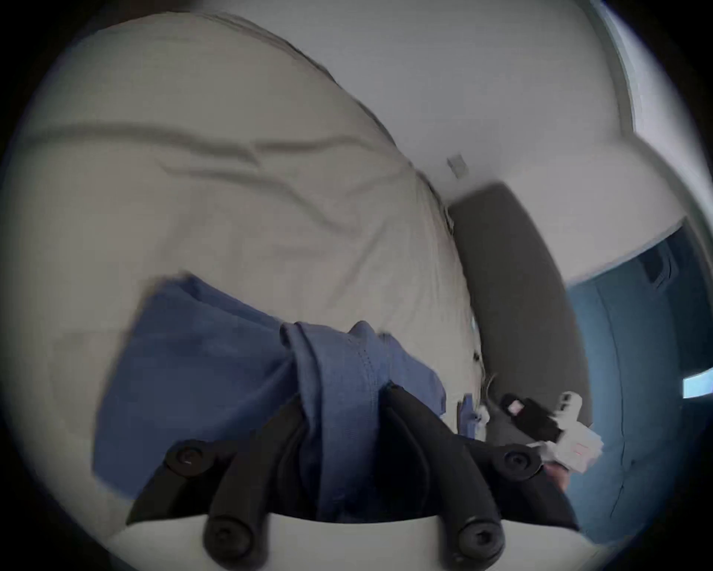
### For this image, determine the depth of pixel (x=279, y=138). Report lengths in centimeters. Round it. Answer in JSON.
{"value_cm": 27}

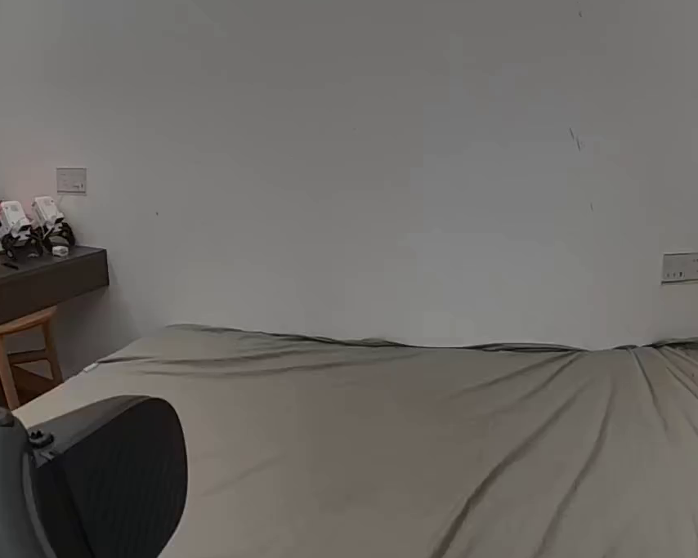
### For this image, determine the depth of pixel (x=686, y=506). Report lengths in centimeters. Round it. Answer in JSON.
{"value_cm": 60}

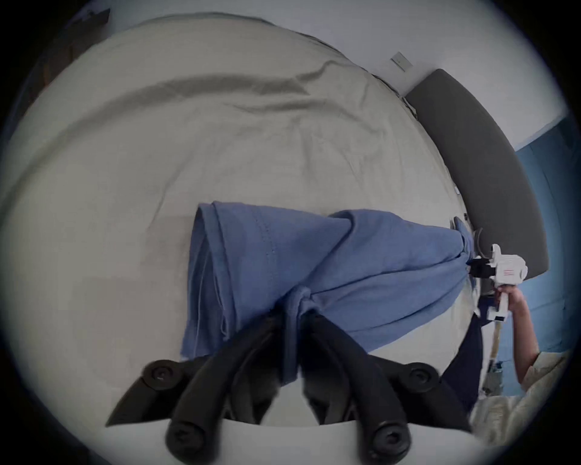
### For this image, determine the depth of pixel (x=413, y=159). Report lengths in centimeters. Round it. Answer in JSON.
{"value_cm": 33}

